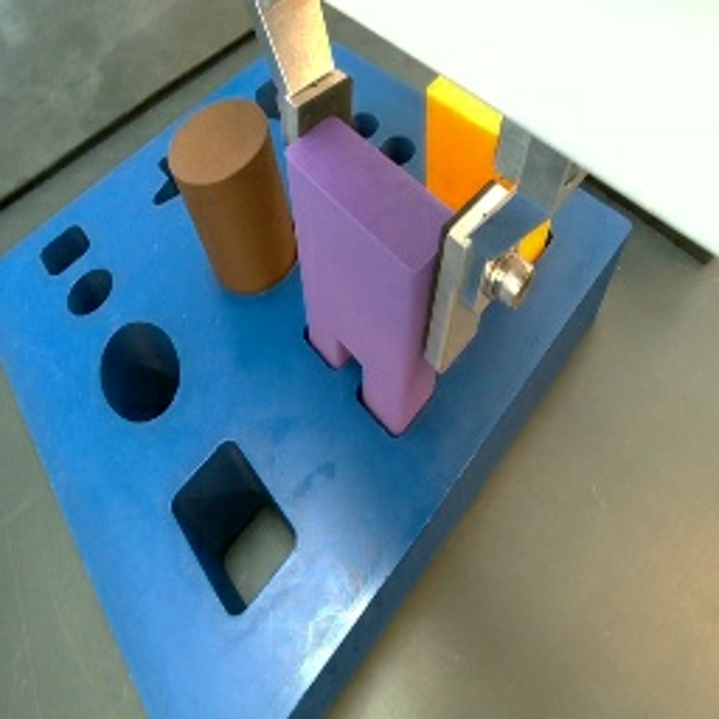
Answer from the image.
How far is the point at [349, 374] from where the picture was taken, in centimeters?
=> 17.6 centimeters
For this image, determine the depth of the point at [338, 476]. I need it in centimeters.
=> 15.8 centimeters
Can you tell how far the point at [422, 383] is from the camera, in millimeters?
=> 152 millimeters
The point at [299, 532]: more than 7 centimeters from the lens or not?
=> yep
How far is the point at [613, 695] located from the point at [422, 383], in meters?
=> 0.114 meters
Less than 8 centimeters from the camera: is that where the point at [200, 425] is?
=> nope
